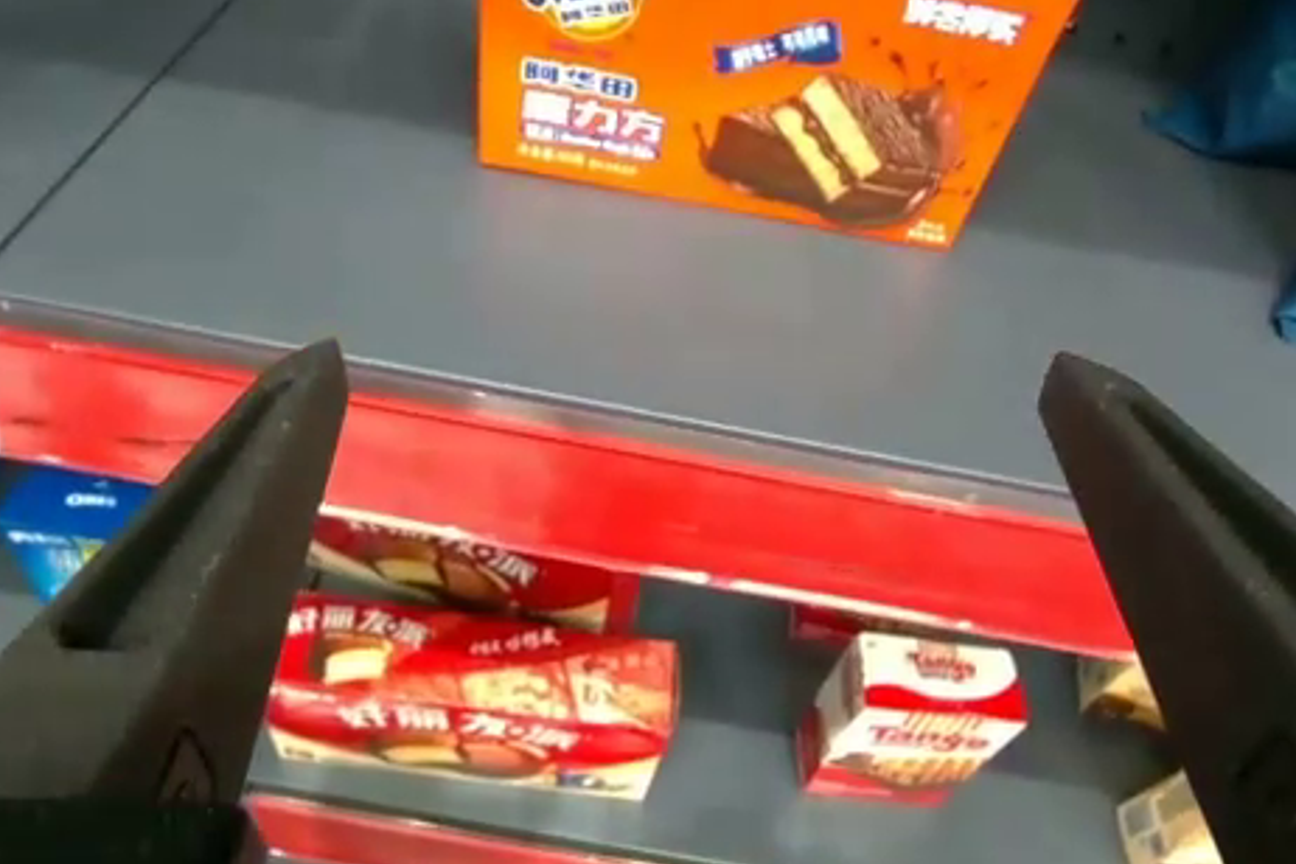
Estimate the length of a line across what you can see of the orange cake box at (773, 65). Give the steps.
Real span: about 18.0 cm
Edge pixels: (478, 49), (1038, 80)
Apparent span = sqrt((1038 - 478)^2 + (80 - 49)^2) = 561 px
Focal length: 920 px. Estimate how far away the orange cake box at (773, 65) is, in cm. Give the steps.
Depth = focal length * real span / apparent span = 920 * 18.0 / 561 = 29.5 cm
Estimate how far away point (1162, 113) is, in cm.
42.6
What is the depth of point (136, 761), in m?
0.069
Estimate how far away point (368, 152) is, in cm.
33.4
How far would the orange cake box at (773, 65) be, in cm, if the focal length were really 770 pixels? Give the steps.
Depth = focal length * real span / apparent span = 770 * 18.0 / 561 = 24.7 cm
